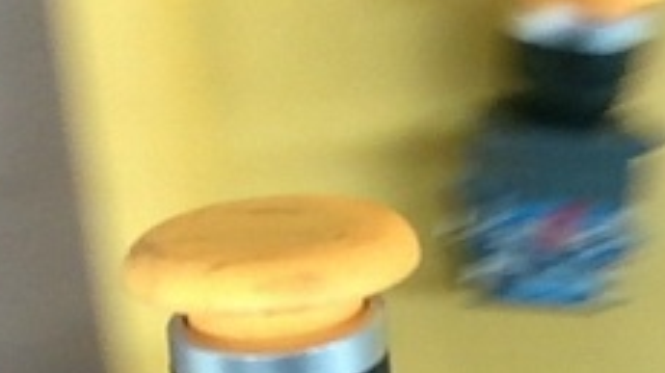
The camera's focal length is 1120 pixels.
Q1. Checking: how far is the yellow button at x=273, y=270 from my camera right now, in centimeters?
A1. around 13.6 cm

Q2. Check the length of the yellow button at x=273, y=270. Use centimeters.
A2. around 3.6 cm

